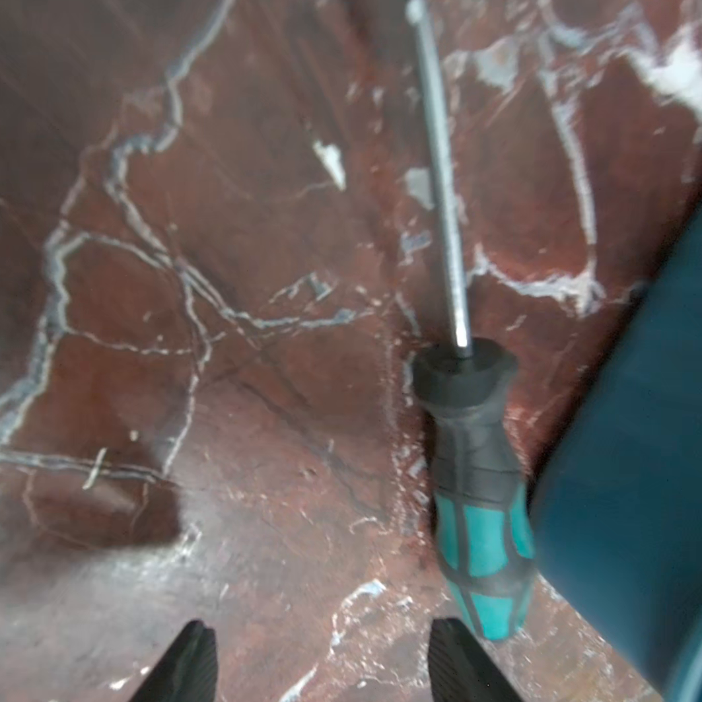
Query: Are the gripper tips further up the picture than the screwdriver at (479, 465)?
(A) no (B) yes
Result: (A) no
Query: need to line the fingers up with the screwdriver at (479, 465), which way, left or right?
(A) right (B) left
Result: (A) right
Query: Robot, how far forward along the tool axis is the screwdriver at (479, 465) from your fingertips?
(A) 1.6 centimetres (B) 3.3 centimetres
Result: (B) 3.3 centimetres
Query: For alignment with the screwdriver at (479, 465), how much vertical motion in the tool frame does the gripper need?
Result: Up by 1.8 centimetres.
